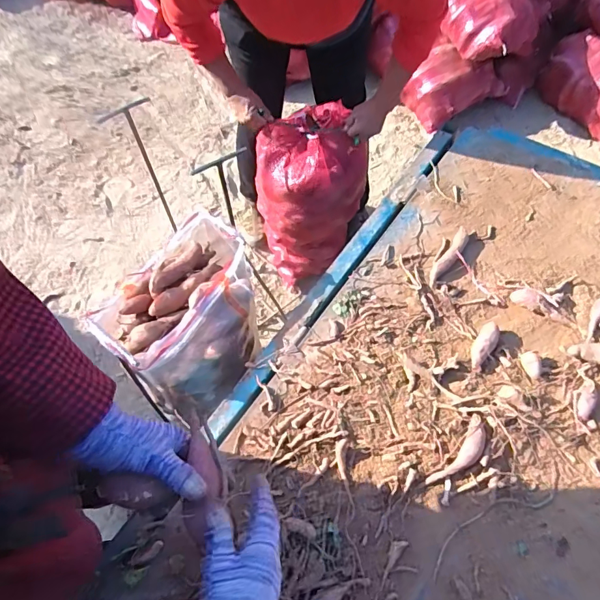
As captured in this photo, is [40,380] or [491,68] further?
[491,68]

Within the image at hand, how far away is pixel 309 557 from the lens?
2.032 ft

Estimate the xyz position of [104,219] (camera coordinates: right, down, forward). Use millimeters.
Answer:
(-830, -341, 1849)

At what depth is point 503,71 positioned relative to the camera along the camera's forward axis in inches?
81.57

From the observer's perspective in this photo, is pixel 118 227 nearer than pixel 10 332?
No

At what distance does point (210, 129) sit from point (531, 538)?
1982mm

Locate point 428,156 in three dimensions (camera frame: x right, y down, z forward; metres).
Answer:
(0.320, -0.358, 1.067)

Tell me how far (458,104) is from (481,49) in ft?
0.83

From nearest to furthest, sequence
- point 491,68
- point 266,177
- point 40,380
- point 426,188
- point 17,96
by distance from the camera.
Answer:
point 40,380, point 426,188, point 266,177, point 491,68, point 17,96

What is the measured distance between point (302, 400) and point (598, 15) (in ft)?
7.61

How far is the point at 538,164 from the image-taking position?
1030 millimetres

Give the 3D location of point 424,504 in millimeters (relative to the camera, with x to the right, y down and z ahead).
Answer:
(195, 320, 668)

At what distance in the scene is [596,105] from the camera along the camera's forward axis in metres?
1.99

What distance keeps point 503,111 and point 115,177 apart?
190.6 centimetres

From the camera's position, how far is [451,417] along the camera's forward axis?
2.377ft

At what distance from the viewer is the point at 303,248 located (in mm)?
1470

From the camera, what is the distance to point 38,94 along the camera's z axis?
7.524ft

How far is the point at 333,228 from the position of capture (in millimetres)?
1364

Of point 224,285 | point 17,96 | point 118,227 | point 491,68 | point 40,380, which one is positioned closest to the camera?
point 40,380

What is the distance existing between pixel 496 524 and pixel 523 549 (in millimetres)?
48

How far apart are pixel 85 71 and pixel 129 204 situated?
3.497 feet

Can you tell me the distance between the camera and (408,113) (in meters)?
2.05
